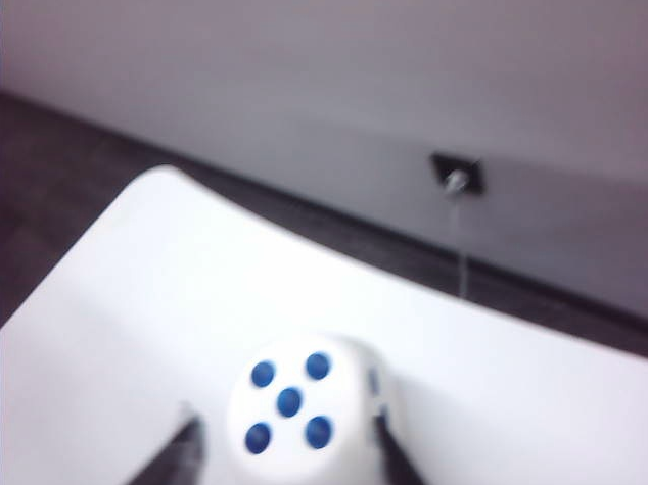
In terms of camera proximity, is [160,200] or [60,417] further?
[160,200]

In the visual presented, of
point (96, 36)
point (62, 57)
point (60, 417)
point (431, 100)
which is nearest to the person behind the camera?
point (60, 417)

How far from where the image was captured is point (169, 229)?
19.96 inches

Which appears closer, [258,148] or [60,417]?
[60,417]

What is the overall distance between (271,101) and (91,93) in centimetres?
103.6

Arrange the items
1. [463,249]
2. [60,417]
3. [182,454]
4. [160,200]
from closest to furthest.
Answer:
1. [182,454]
2. [60,417]
3. [160,200]
4. [463,249]

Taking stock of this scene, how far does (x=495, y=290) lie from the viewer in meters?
1.042

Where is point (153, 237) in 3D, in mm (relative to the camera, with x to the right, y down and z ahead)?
(-185, -6, 508)

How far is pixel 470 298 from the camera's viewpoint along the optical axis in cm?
105.4

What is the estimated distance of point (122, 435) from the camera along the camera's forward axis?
38.0 centimetres

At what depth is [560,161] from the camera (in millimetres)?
651

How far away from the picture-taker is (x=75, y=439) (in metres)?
0.396

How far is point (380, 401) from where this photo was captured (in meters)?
0.252

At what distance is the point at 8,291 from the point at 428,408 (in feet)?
5.814

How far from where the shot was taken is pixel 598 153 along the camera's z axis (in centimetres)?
60.3

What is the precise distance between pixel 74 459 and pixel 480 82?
2.015 feet

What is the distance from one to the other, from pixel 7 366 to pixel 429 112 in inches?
25.10

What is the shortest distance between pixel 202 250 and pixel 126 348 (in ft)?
0.374

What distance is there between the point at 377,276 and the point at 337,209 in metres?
0.924

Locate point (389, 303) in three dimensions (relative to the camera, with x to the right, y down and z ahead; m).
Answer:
(0.051, 0.047, 0.358)

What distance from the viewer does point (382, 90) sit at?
747mm

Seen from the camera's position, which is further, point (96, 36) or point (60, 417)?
point (96, 36)

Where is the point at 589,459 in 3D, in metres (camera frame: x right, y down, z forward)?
(0.146, 0.120, 0.254)
